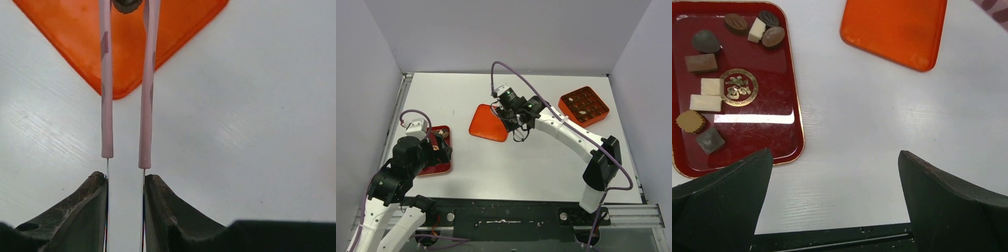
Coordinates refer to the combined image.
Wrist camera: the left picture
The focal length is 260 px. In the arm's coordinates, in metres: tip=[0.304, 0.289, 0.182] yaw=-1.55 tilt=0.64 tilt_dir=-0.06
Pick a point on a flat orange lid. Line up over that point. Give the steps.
Flat orange lid: at (75, 35)
Going straight down, the gripper lands at: (118, 125)
Gap right in the image ≈ -0.048 m
Gap up in the image ≈ 0.100 m
Image right, in the arm's axes = (cos(yaw), sin(yaw)) = (cos(-1.55), sin(-1.55)) = (0.021, -1.000)
Image up, in the arm's axes = (-sin(yaw), cos(yaw)) = (1.000, 0.021)
Move = gap right * image right + gap up * image up = -0.048 * (0.021, -1.000) + 0.100 * (1.000, 0.021) = (0.099, 0.050) m
Target = tip + move = (0.304, 0.289) + (0.099, 0.050) = (0.403, 0.339) m
Distance to move = sqrt(0.099^2 + 0.050^2) = 0.111 m
Lined up already (within 0.02 m)? 0.111 >= 0.02, so no
